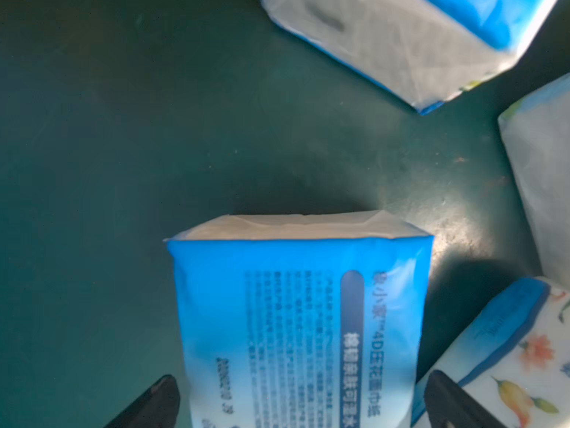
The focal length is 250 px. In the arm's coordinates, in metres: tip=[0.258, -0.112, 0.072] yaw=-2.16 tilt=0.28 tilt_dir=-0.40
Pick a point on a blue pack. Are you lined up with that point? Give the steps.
Blue pack: at (301, 323)
Going straight down, the gripper lands at: (300, 371)
Offset right in the picture ~ 0.000 m
Offset up in the picture ~ 0.023 m
Picture right, in the arm's axes = (cos(yaw), sin(yaw)) = (cos(-2.16), sin(-2.16)) = (-0.556, -0.831)
Picture up, in the arm's axes = (-sin(yaw), cos(yaw)) = (0.831, -0.556)
Move = offset right * picture right + offset up * picture up = 0.000 * (-0.556, -0.831) + 0.023 * (0.831, -0.556) = (0.019, -0.013) m
New position = tip + move = (0.258, -0.112) + (0.019, -0.013) = (0.277, -0.125) m
Distance to move = sqrt(0.019**2 + (-0.013)**2) = 0.023 m
Lined up (within 0.02 m)? 0.023 >= 0.02, so no
